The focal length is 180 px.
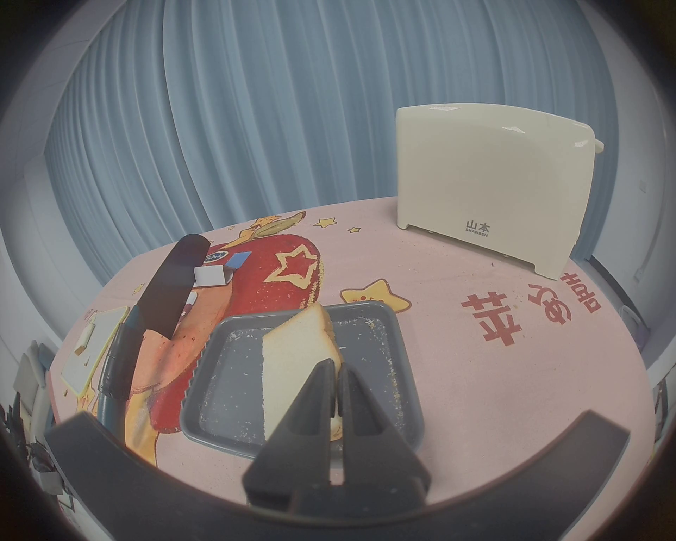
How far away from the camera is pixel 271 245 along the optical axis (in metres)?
0.29

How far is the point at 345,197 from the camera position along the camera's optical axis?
0.87 m

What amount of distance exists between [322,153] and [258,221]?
53.3 cm

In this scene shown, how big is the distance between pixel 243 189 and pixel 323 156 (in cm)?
45.3

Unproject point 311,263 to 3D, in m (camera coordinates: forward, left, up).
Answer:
(0.227, 0.031, 0.009)

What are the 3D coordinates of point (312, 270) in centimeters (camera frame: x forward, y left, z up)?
(21.5, 2.8, -0.1)

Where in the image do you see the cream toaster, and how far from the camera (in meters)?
[492,179], 0.133 meters

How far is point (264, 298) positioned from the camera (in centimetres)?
18.9

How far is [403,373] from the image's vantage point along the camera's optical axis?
0.318ft

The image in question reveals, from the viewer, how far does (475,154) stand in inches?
5.23

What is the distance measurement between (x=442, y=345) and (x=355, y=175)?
83.5 cm

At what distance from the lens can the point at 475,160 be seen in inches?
5.34

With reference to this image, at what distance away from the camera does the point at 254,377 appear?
11.4 centimetres

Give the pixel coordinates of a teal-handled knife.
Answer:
[151, 310]

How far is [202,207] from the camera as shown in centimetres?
88.6

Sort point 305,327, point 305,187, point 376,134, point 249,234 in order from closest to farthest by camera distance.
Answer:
point 305,327 → point 249,234 → point 376,134 → point 305,187

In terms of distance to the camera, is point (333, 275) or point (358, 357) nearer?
point (358, 357)

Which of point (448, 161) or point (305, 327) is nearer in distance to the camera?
point (305, 327)

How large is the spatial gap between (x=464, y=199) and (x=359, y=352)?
0.19 meters

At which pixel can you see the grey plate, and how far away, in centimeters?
(379, 346), 12.0 centimeters
